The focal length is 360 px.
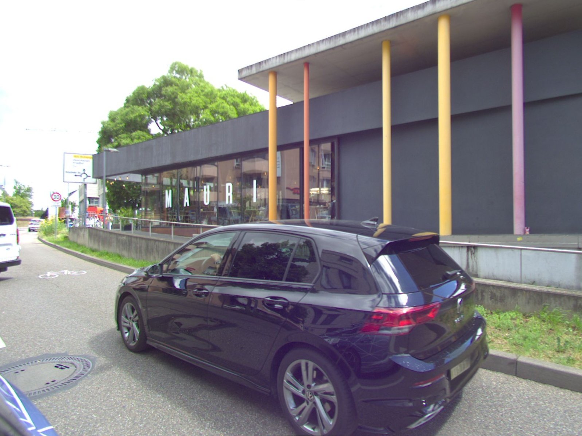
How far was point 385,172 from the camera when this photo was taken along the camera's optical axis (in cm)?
999

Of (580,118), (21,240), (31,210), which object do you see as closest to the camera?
(580,118)

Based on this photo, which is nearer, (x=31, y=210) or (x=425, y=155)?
(x=425, y=155)

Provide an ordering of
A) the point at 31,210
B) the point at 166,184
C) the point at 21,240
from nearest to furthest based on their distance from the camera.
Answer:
1. the point at 21,240
2. the point at 166,184
3. the point at 31,210

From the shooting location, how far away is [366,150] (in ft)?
37.0

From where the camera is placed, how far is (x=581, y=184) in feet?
25.7

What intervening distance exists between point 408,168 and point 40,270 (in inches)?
446

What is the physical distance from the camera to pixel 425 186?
10.1m

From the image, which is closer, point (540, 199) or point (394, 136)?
point (540, 199)

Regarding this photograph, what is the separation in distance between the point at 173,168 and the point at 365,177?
10.5m

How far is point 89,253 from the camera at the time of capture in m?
15.1

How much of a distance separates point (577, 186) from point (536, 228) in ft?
3.92

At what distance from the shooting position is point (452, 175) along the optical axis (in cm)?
869

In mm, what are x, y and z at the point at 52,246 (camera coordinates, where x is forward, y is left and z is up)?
(19455, 12467, -1448)

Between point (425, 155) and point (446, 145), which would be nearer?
point (446, 145)

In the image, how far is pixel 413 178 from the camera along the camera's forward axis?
33.7 ft

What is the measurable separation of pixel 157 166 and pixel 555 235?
1617 centimetres

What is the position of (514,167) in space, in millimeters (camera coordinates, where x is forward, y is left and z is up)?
(8610, -5439, 1195)

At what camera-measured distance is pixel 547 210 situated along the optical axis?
27.0 ft

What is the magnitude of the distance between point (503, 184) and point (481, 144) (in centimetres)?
113

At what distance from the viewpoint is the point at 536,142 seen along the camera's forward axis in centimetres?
838

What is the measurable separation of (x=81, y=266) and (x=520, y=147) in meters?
12.9

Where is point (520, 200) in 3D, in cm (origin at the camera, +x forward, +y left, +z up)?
(808, -524, 38)
